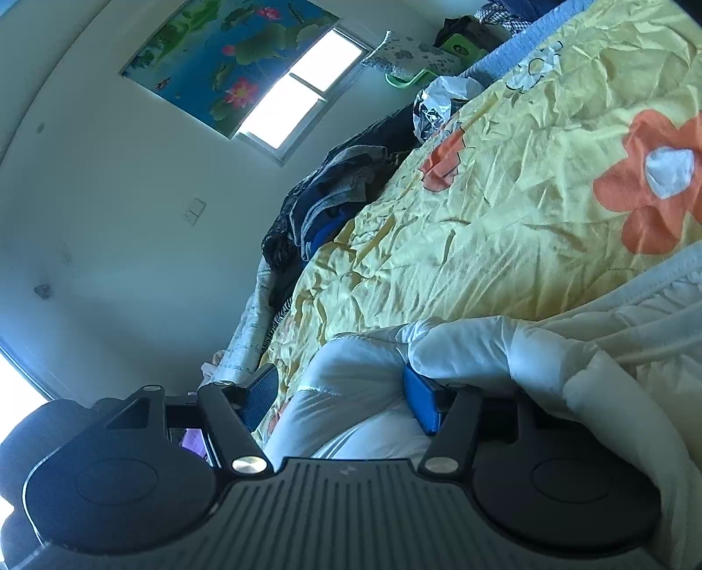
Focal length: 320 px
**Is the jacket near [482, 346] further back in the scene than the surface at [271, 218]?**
Nope

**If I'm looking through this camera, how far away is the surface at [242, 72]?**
About 176.9cm

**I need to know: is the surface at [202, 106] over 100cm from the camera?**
Yep

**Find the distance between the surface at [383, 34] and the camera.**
About 185.0cm

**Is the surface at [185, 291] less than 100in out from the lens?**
Yep

